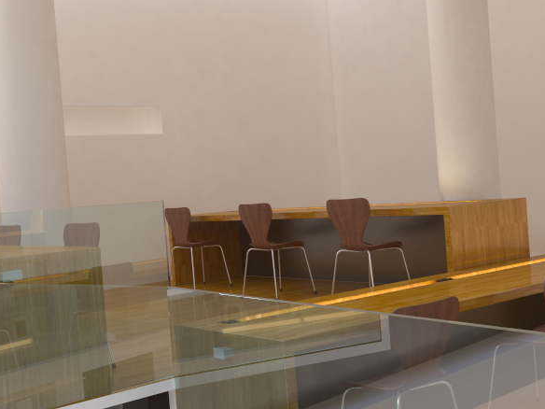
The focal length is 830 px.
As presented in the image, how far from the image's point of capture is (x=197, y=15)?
8.13 m

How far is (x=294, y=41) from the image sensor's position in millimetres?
8889

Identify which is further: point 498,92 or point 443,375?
point 498,92

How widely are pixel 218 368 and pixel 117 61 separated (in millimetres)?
4885

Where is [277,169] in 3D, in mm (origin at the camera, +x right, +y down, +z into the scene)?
(55, -368, 8695)

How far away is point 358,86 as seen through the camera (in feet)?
29.2

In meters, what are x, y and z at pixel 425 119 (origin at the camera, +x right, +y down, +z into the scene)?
(1.52, -0.85, 8.20)

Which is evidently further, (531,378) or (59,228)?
(59,228)

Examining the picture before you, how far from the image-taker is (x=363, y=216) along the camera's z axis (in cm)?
507

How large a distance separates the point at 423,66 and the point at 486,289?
460cm

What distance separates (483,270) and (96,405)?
2401 millimetres

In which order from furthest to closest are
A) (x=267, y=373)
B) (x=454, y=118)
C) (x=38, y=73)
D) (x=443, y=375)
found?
(x=454, y=118) → (x=38, y=73) → (x=267, y=373) → (x=443, y=375)

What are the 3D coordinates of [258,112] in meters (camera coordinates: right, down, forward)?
(-0.14, -0.95, 8.56)

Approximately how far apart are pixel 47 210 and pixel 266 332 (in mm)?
1000

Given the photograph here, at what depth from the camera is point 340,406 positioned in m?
2.63

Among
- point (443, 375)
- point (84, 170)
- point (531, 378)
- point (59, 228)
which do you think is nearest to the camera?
point (531, 378)

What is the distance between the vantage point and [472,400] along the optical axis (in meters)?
2.15

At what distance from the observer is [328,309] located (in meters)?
2.64

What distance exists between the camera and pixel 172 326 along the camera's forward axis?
3.59m

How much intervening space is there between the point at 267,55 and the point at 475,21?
3.31 meters

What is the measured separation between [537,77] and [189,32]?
10.8 feet

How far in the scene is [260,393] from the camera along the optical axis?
3022mm

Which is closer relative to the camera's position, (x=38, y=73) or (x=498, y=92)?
(x=38, y=73)
